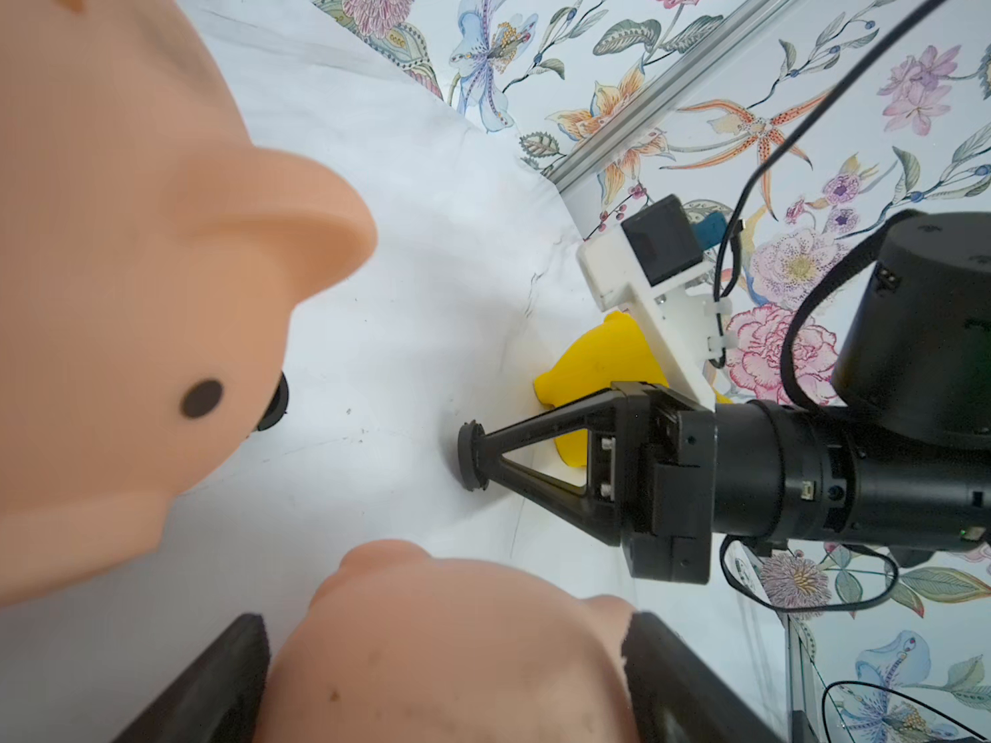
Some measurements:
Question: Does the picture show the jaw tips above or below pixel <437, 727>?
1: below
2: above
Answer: 2

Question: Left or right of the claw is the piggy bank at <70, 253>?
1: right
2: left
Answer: 2

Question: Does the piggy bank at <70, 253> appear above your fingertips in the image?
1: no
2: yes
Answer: 2

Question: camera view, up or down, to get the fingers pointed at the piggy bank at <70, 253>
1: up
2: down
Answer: 1

